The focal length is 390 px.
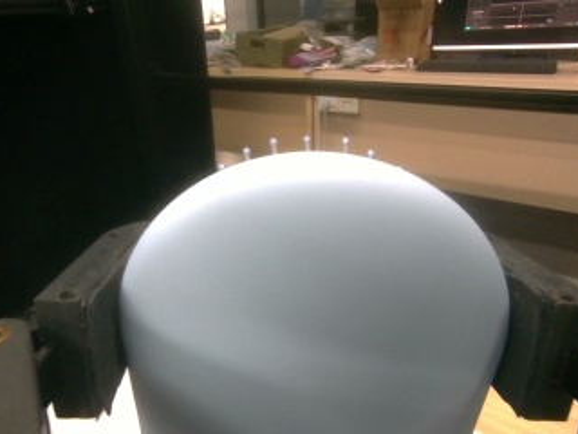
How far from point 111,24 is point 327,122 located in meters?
0.907

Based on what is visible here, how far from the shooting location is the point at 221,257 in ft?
0.226

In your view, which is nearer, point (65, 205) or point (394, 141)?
point (65, 205)

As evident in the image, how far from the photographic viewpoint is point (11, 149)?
3.543 feet

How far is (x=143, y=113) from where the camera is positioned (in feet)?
4.459

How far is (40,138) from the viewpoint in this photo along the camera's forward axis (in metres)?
1.138

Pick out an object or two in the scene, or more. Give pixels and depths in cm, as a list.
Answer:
- pale blue dome (315, 299): 6.8 cm

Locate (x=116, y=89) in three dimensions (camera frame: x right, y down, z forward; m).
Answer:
(-0.594, -0.439, 1.308)

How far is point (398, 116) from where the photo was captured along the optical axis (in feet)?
5.093

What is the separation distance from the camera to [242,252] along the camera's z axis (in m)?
0.069

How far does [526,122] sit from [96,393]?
62.14 inches

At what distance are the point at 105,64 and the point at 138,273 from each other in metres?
1.413

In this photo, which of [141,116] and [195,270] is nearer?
[195,270]

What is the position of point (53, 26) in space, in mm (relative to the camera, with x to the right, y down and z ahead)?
(-690, -558, 1093)

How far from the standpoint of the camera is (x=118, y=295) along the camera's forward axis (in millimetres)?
76

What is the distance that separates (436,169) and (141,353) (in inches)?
64.62

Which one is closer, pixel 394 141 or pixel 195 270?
pixel 195 270

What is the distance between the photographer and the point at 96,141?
1294 millimetres
